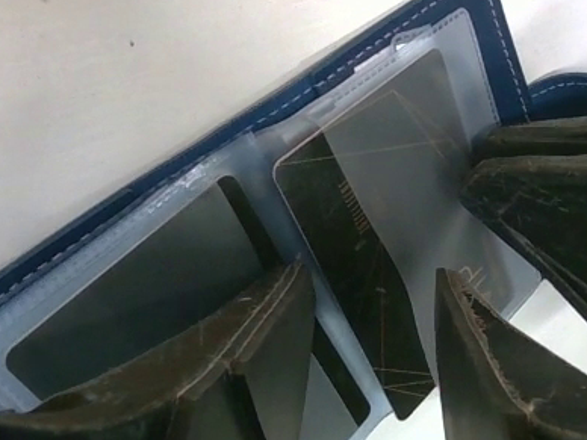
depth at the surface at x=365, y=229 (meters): 0.16
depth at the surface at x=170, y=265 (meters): 0.14
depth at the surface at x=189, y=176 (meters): 0.14
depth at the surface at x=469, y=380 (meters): 0.09
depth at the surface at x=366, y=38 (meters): 0.15
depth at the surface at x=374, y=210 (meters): 0.16
